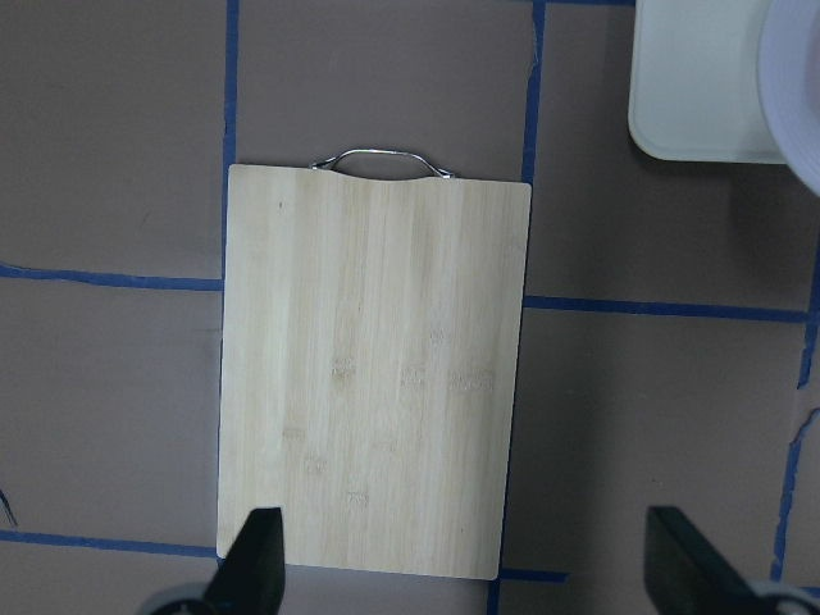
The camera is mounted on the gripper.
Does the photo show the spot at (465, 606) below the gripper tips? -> Yes.
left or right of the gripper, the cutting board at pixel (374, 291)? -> Left.
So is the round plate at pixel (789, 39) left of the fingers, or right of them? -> Right.
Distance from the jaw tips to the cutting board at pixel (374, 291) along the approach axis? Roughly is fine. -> Approximately 0.33 m.
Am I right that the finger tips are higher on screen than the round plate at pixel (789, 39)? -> No.
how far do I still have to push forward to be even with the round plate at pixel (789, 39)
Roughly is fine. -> Approximately 0.24 m.
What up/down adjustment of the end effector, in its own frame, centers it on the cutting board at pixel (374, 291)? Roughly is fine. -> Up: 0.04 m.
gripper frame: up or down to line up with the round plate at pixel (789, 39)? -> Up.
